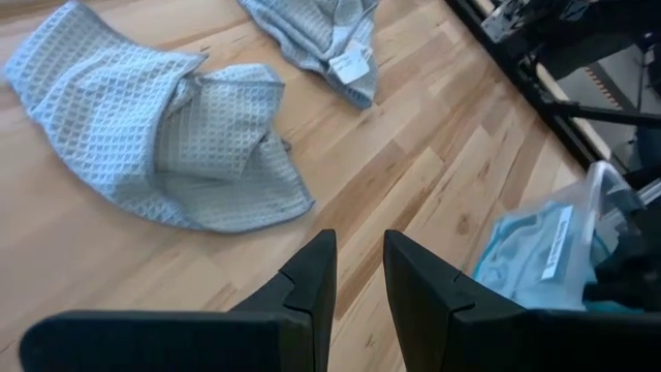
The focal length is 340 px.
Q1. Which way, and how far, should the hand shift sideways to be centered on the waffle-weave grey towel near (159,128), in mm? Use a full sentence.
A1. Centering the tool tip on the waffle-weave grey towel near (159,128) calls for a sideways translation of 144 millimeters to the left.

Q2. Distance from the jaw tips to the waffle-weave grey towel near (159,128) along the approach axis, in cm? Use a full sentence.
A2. The fingertips would draw level with the waffle-weave grey towel near (159,128) after a forward move of 16.0 centimeters.

